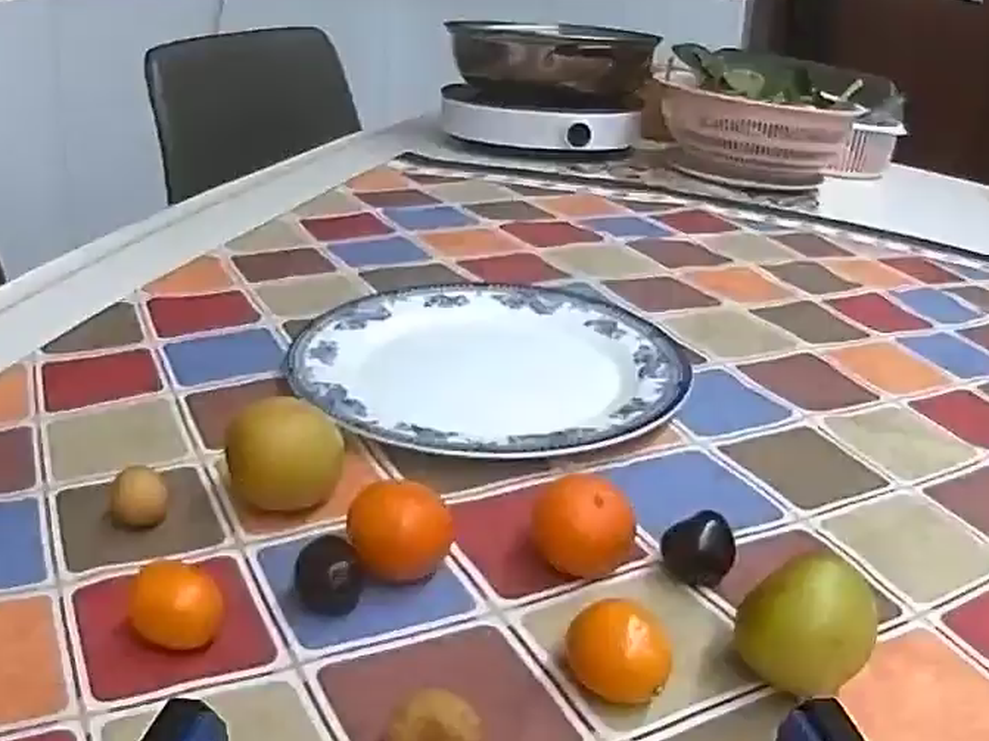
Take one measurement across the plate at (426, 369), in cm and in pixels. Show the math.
True size ≈ 21.5 cm
Edges: (288, 362), (688, 380)
Size in the image = √((688 - 288)² + (380 - 362)²) = 400 px
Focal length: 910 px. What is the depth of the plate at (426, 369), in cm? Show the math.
Distance = focal length × true size / size in the image = 910 × 21.5 / 400 = 48.9 cm
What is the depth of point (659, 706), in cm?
29.4
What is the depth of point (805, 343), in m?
0.578
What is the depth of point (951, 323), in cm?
64.0
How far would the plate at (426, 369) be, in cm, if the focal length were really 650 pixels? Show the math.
Distance = focal length × true size / size in the image = 650 × 21.5 / 400 = 34.9 cm
